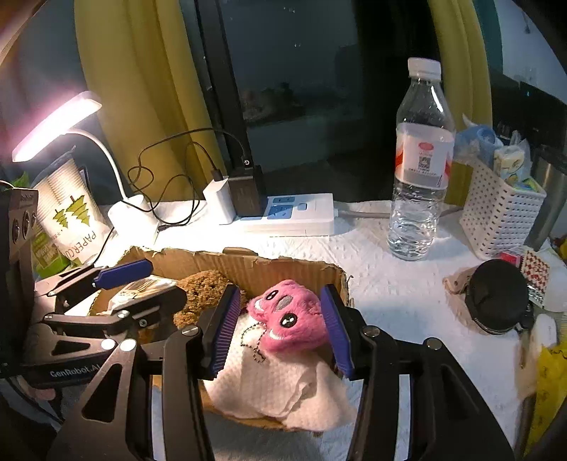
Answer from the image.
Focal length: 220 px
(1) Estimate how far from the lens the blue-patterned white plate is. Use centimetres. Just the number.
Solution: no blue-patterned white plate visible
(2) Any pink plush toy in view?
Solution: yes
(3) Which is closer to where the photo was taken from, the point at (290, 43) or the point at (392, 318)?
Solution: point at (392, 318)
(4) Point to the power strip.
Solution: (294, 213)
